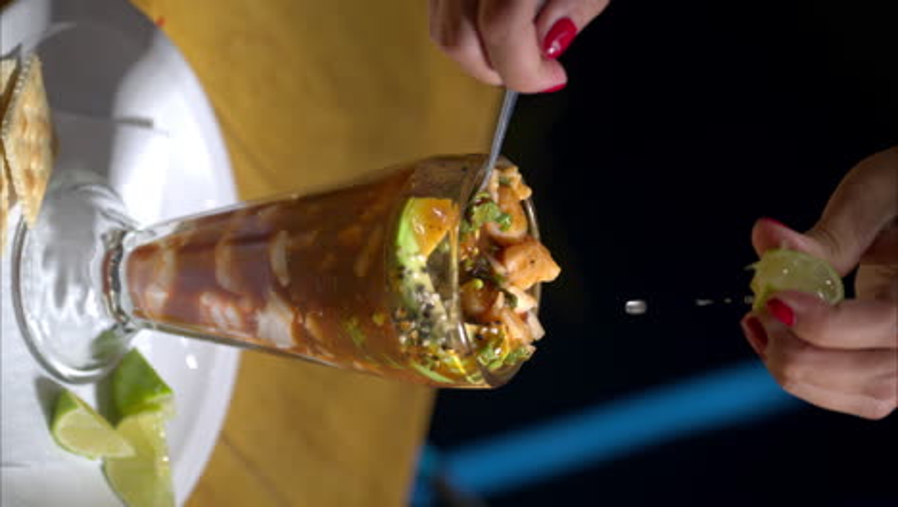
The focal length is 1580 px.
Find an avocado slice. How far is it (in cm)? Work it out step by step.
Location: (417, 260)
Edge pixels: (417, 198), (421, 338)
Size in the image = sqrt((421 - 417)^2 + (338 - 198)^2) = 140 px
Real size: about 4.4 cm
Depth = focal length * real size / size in the image = 1580 * 4.4 / 140 = 49.7 cm
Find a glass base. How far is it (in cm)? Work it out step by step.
Location: (71, 279)
Edge pixels: (71, 381), (73, 171)
Size in the image = sqrt((73 - 71)^2 + (381 - 171)^2) = 210 px
Real size: about 7.8 cm
Depth = focal length * real size / size in the image = 1580 * 7.8 / 210 = 58.7 cm
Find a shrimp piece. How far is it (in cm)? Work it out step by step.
Location: (515, 219)
Edge pixels: (509, 187), (509, 242)
Size in the image = 242 - 187 = 55 px
Real size: about 1.9 cm
Depth = focal length * real size / size in the image = 1580 * 1.9 / 55 = 54.6 cm
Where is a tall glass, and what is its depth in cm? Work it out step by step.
Location: (267, 279)
Edge pixels: (14, 279), (536, 287)
Size in the image = sqrt((536 - 14)^2 + (287 - 279)^2) = 522 px
Real size: about 18.0 cm
Depth = focal length * real size / size in the image = 1580 * 18.0 / 522 = 54.5 cm
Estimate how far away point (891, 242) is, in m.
0.528
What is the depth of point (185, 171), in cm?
64.6
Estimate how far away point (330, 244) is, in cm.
52.1
